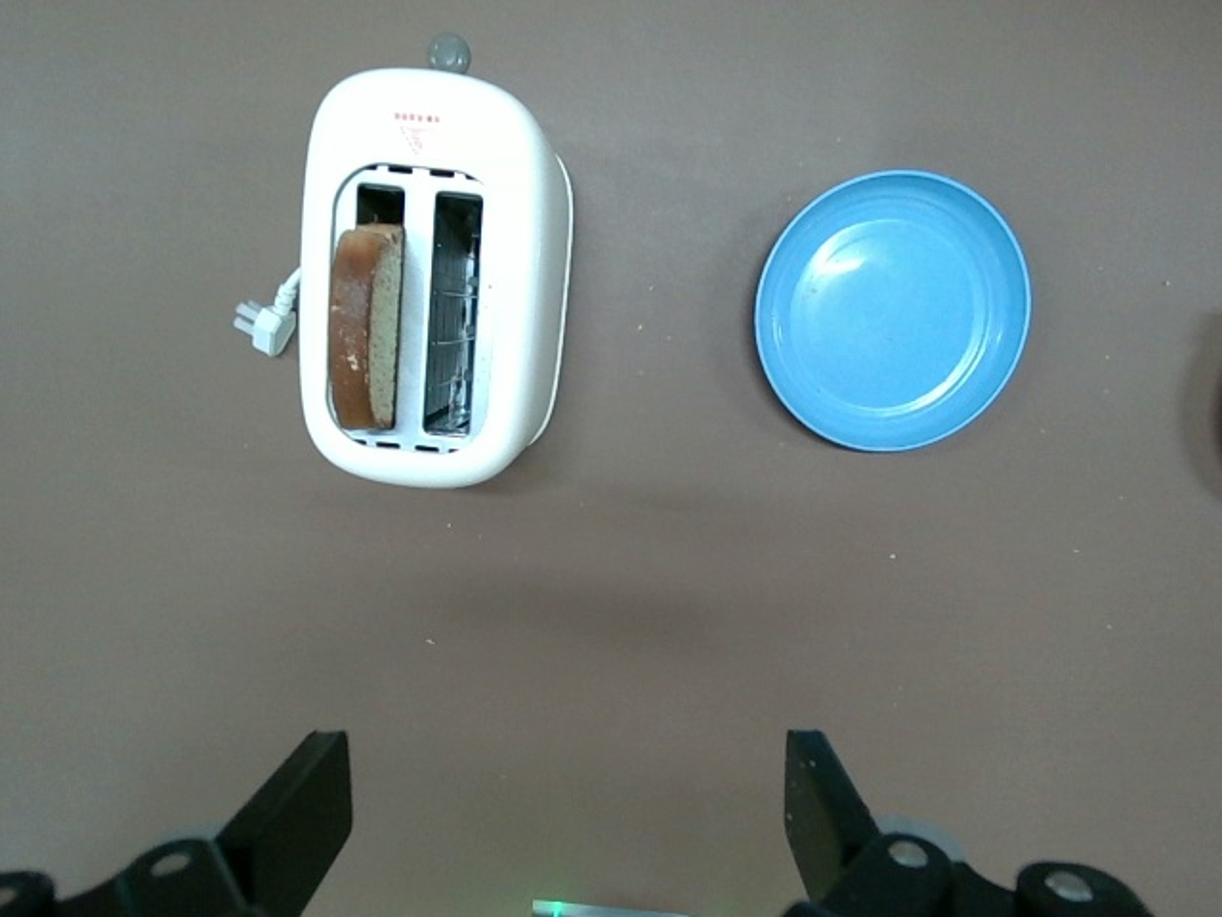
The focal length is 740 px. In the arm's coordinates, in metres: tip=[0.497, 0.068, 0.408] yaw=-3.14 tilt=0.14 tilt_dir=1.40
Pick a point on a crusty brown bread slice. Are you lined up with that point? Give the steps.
Crusty brown bread slice: pixel (367, 272)
Where the gripper would land: (616, 427)
Gap right in the image ≈ -0.110 m
Gap up in the image ≈ 0.111 m
Image right, in the arm's axes = (cos(yaw), sin(yaw)) = (cos(-3.14), sin(-3.14)) = (-1.000, -0.002)
Image up, in the arm's axes = (-sin(yaw), cos(yaw)) = (0.002, -1.000)
Move = gap right * image right + gap up * image up = -0.110 * (-1.000, -0.002) + 0.111 * (0.002, -1.000) = (0.110, -0.111) m
Goal = tip + move = (0.497, 0.068) + (0.110, -0.111) = (0.607, -0.043) m
Distance to move = sqrt(0.110^2 + (-0.111)^2) = 0.156 m
Lined up (within 0.02 m)? 0.156 >= 0.02, so no
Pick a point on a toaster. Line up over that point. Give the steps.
Toaster: pixel (440, 191)
Where the gripper would land: (616, 427)
Gap right in the image ≈ -0.087 m
Gap up in the image ≈ 0.153 m
Image right, in the arm's axes = (cos(yaw), sin(yaw)) = (cos(-3.14), sin(-3.14)) = (-1.000, -0.002)
Image up, in the arm's axes = (-sin(yaw), cos(yaw)) = (0.002, -1.000)
Move = gap right * image right + gap up * image up = -0.087 * (-1.000, -0.002) + 0.153 * (0.002, -1.000) = (0.087, -0.153) m
Goal = tip + move = (0.497, 0.068) + (0.087, -0.153) = (0.584, -0.085) m
Distance to move = sqrt(0.087^2 + (-0.153)^2) = 0.176 m
Lined up already (within 0.02 m)? 0.176 >= 0.02, so no
